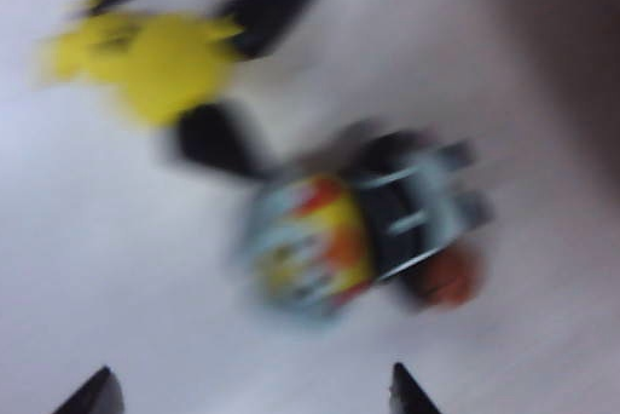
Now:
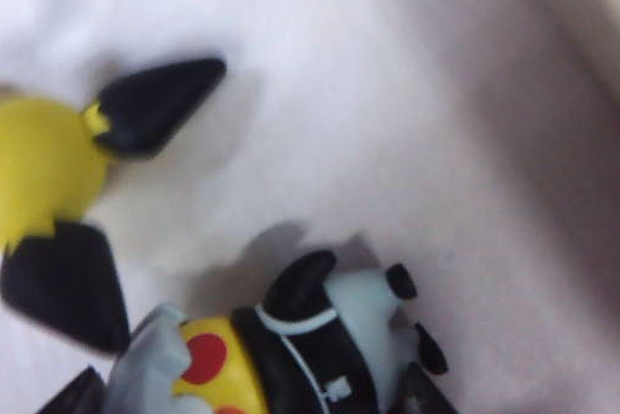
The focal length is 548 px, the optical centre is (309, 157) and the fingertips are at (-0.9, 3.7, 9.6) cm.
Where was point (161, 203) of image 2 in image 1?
[268, 99]
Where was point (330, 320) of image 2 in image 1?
[411, 173]
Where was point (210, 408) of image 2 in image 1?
[330, 223]
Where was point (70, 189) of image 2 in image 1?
[214, 80]
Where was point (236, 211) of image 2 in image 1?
[326, 103]
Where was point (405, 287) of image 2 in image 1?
[464, 158]
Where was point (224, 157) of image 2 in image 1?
[315, 61]
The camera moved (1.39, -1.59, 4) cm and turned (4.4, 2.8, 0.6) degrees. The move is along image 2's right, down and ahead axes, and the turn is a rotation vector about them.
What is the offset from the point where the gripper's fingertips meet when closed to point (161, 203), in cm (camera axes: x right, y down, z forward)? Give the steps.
In image 1: (268, 99)
Lens distortion: small
With the camera's turn undone = (268, 99) rotated by (-4.4, -2.8, -0.6) degrees = (241, 142)
Disparity in x = 241 - 161 = 80 px
Pixels from centre = 241 - 309 = -68 px
Depth = (focal length · move right - pixels from centre · move ahead) / disparity = (548 · 1.39 - (-68) · 4) / 80 = (761.72 - (-272)) / 80 = 1033.72 / 80 = 12.9 cm
Right of the camera = (x - centre x) · depth / focal length = (161 - 309) · 12.9 / 548 = -3.5 cm
Down from the camera = (y - centre y) · depth / focal length = (203 - 157) · 12.9 / 548 = 1.1 cm
From the fingertips = (right, down, depth) - fingertips = (-3.5, 1.1, 12.9) - (-0.9, 3.7, 9.6) = (-2.6, -2.6, 3.3) cm
Between the fingers? no
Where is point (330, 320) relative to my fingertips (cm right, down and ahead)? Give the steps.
In image 1: (411, 173)
Lens distortion: small
With the camera's turn undone = (411, 173) rotated by (-4.4, -2.8, -0.6) degrees = (384, 214)
Disparity in y = 214 - 320 = -106 px
Pixels from centre = 214 - 157 = 57 px
Depth = (focal length · move down - pixels from centre · move ahead) / disparity = (548 · (-1.59) - 57 · 4) / (-106) = (-871.32 - 228) / (-106) = -1099.32 / (-106) = 10.4 cm
Right of the camera = (x - centre x) · depth / focal length = (330 - 309) · 10.4 / 548 = 0.4 cm
Down from the camera = (y - centre y) · depth / focal length = (320 - 157) · 10.4 / 548 = 3.1 cm
From the fingertips = (right, down, depth) - fingertips = (0.4, 3.1, 10.4) - (-0.9, 3.7, 9.6) = (1.3, -0.6, 0.8) cm
Between the fingers? maybe
